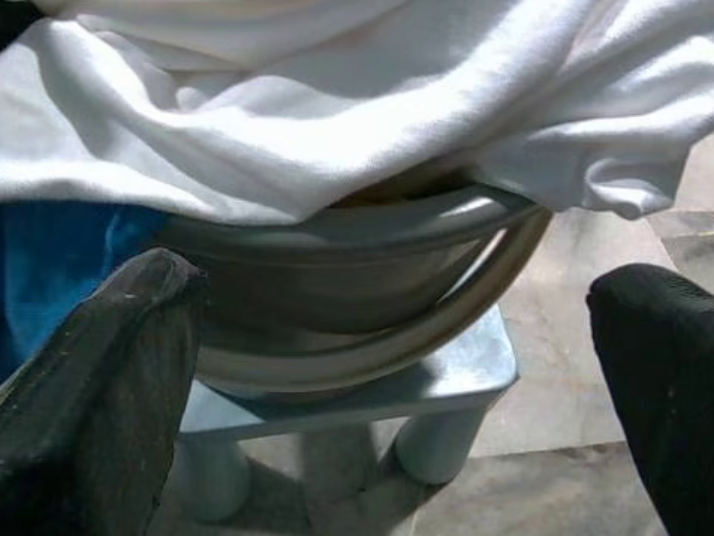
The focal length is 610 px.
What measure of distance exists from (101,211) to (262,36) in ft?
0.238

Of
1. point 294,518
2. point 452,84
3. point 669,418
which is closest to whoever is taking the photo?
point 669,418

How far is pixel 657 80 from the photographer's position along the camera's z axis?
17.9cm

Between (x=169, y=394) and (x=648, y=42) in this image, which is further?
(x=648, y=42)

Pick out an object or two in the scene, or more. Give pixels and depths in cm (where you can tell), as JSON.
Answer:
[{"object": "round pale basin", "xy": [368, 295]}, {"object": "small light-blue plastic stool", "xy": [451, 370], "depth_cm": 47.1}]

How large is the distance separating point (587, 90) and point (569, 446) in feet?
2.151

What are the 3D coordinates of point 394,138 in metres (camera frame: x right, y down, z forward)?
(0.010, -0.035, 0.165)

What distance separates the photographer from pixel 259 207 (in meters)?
0.176

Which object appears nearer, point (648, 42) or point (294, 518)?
point (648, 42)

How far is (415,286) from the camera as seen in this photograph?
301 mm

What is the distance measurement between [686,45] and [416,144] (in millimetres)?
88

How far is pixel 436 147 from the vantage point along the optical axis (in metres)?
0.169

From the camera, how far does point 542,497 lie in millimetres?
707

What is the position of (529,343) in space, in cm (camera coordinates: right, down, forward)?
(22.6, 10.0, 80.3)

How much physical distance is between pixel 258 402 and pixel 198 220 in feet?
0.920

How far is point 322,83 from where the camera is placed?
173mm

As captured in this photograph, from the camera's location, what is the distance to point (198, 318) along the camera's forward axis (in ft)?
0.327

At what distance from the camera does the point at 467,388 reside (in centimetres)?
47.1
